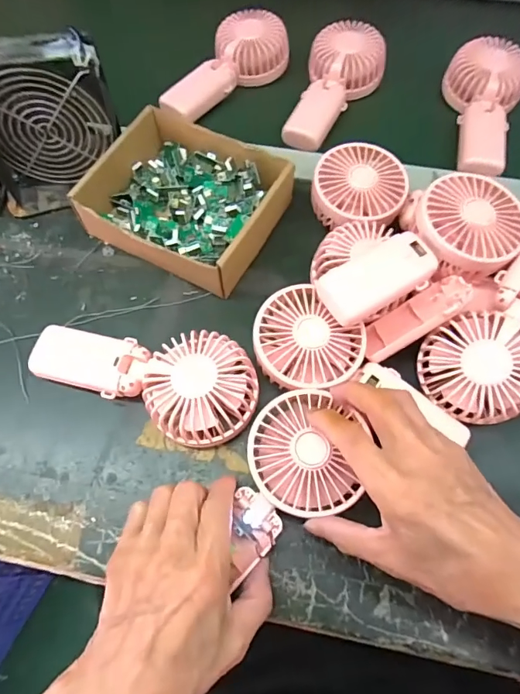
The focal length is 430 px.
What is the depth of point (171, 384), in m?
0.324
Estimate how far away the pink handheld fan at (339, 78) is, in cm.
51.0
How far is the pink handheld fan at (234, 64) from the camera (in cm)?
51.6
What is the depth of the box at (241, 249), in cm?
42.4
